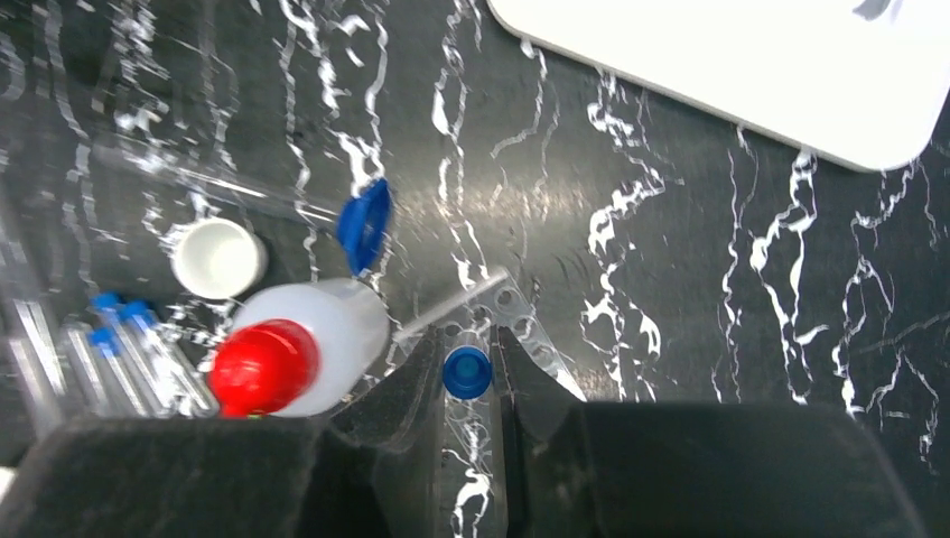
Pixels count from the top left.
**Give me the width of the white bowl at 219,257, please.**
About 4.8 cm.

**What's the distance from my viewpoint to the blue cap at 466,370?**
About 12.9 cm.

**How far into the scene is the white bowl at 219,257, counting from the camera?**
About 26.9 cm.

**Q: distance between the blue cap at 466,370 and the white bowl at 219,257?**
About 20.2 cm.

